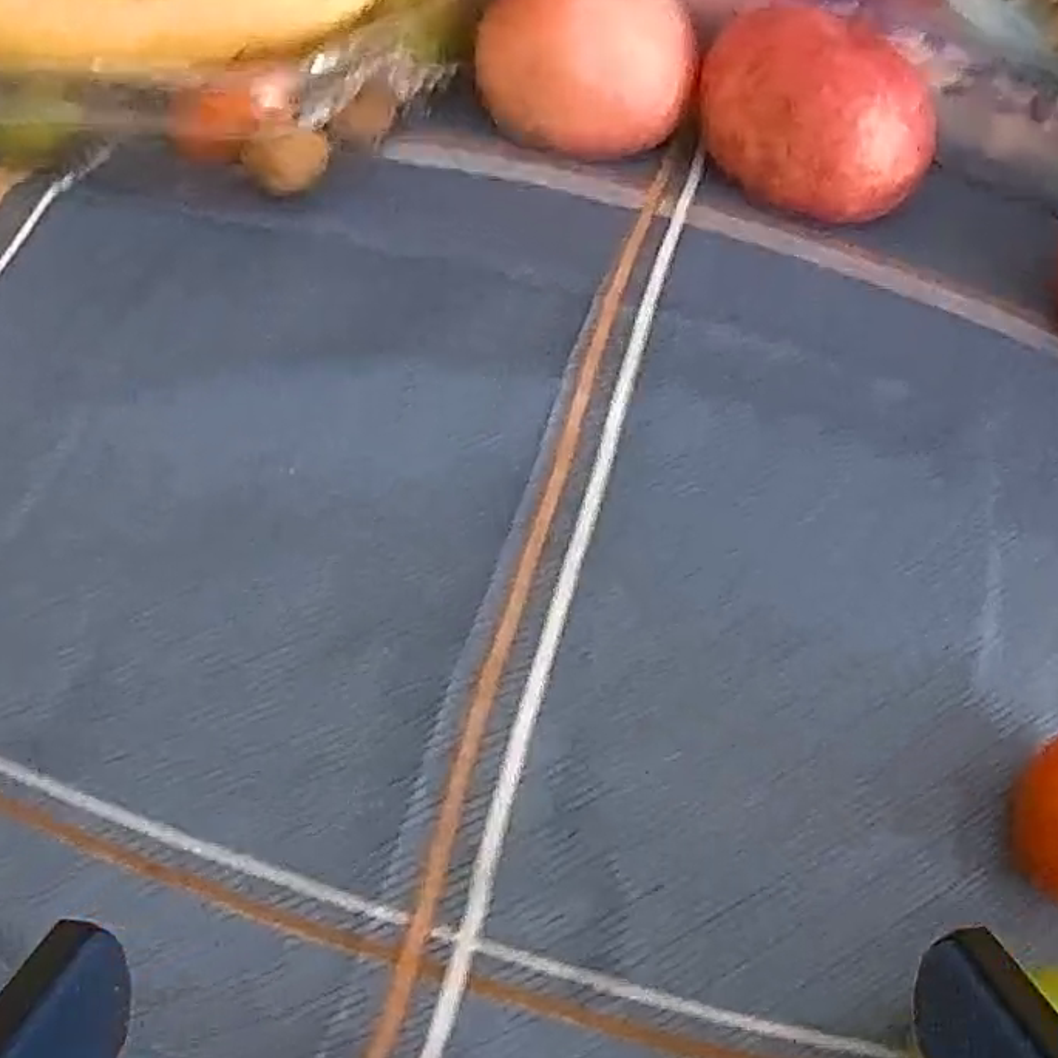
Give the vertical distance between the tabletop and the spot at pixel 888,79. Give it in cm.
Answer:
It's 5.0 centimetres up.
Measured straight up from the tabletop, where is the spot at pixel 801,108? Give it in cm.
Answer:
It's 3.9 centimetres up.
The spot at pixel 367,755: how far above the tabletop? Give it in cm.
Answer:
Its height is 0.0 centimetres.
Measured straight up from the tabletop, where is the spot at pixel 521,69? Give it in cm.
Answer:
It's 3.0 centimetres up.
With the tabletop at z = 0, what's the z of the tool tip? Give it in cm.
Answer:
The tips are 5.3 centimetres up.
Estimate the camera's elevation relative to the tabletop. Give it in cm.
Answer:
It's 18.6 centimetres up.
